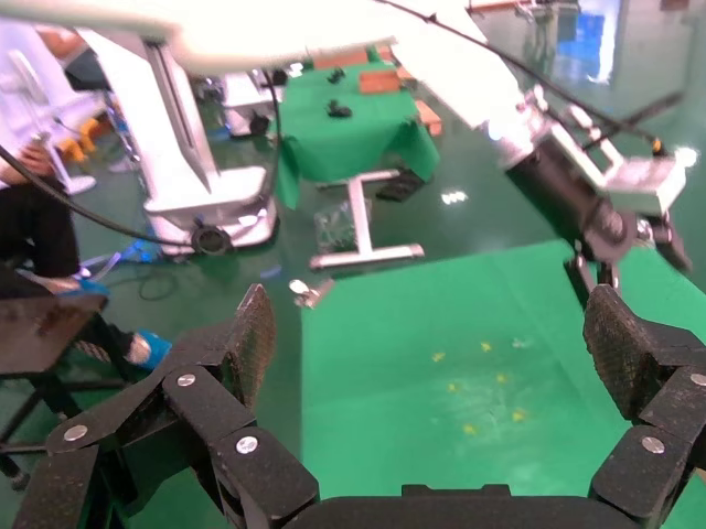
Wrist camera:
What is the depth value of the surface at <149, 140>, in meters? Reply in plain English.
It's 2.14 m away.
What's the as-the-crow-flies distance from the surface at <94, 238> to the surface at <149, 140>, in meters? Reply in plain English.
It comes to 0.94 m.
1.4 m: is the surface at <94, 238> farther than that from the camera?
Yes.
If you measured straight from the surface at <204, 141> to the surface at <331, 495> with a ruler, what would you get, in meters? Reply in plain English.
2.20 m
